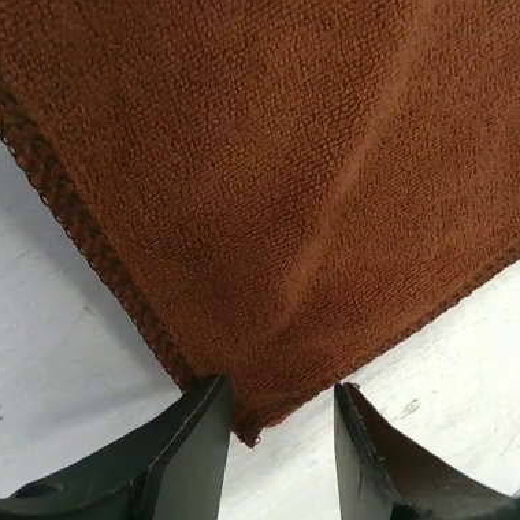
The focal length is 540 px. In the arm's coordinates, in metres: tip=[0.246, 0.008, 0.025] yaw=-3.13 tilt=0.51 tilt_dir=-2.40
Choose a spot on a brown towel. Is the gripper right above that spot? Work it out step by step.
Brown towel: pixel (288, 174)
Going straight down, the gripper lands at: (264, 366)
Gap right in the image ≈ 0.008 m
Gap up in the image ≈ 0.057 m
Image right, in the arm's axes = (cos(yaw), sin(yaw)) = (cos(-3.13), sin(-3.13)) = (-1.000, -0.012)
Image up, in the arm's axes = (-sin(yaw), cos(yaw)) = (0.012, -1.000)
Move = gap right × image right + gap up × image up = 0.008 × (-1.000, -0.012) + 0.057 × (0.012, -1.000) = (-0.007, -0.057) m
Goal = tip + move = (0.246, 0.008) + (-0.007, -0.057) = (0.239, -0.049) m
Distance to move = √((-0.007)² + (-0.057)²) = 0.057 m
Lined up (within 0.02 m)? 0.057 ≥ 0.02, so no
